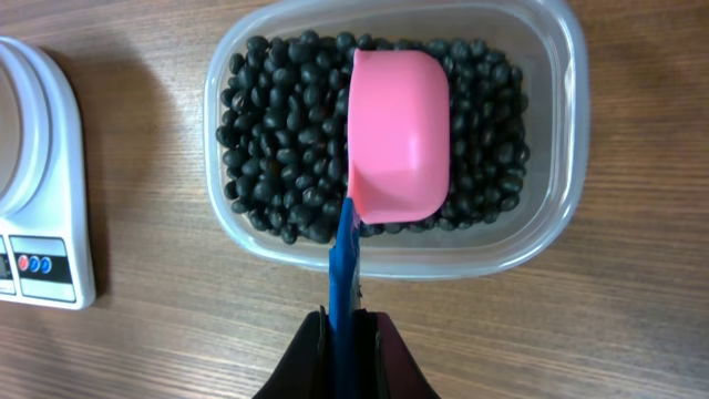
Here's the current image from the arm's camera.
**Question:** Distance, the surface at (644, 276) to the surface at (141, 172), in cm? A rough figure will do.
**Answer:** Around 34 cm

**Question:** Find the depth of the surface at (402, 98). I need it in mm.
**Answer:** Around 124 mm

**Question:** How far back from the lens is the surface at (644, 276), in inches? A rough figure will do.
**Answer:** Around 7 in

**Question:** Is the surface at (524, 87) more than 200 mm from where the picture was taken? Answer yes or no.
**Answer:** No

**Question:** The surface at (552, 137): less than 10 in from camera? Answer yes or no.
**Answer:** Yes

